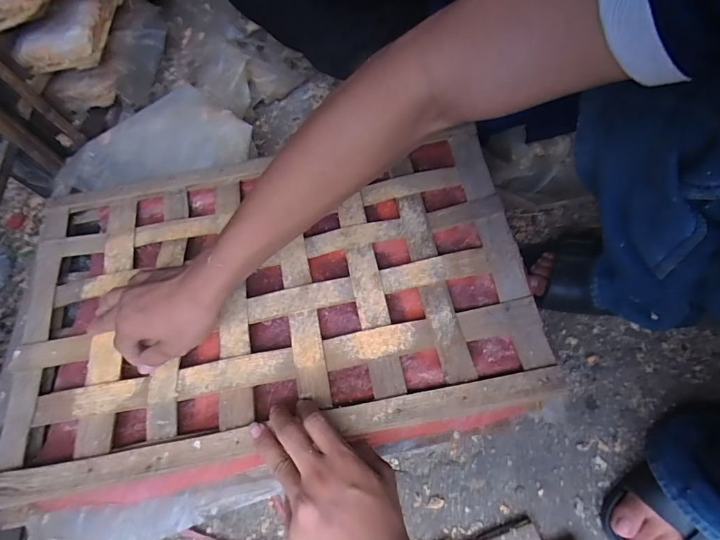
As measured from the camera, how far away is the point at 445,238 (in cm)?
46.0

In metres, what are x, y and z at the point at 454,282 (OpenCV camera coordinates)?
(0.104, 0.014, 0.437)

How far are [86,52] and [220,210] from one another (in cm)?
42.2

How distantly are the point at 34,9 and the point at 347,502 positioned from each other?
76.7 cm

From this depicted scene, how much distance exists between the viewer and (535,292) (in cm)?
56.1

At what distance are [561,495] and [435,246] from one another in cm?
34.6

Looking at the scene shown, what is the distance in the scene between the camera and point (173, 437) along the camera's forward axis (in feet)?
1.297

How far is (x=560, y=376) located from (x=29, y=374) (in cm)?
54.0

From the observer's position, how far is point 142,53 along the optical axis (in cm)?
78.6

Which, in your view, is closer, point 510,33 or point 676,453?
point 510,33

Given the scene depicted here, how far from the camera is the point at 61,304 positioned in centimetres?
48.7

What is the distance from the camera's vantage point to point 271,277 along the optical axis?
0.476 m

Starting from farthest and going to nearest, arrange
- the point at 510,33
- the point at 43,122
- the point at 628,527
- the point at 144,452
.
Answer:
the point at 43,122 > the point at 628,527 > the point at 144,452 > the point at 510,33

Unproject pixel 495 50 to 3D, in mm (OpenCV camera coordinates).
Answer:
(78, -126, 229)

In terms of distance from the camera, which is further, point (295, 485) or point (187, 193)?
point (187, 193)

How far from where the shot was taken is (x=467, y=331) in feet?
1.343

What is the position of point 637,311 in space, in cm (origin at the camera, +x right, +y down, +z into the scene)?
(35.1, 5.2, 49.0)

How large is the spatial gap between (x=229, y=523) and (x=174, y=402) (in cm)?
25.1

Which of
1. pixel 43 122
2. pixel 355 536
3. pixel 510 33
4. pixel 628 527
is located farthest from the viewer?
pixel 43 122

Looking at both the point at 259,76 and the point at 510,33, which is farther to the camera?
the point at 259,76

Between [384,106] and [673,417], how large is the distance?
0.533 m

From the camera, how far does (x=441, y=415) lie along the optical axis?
1.207 ft

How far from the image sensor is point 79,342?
0.457 meters
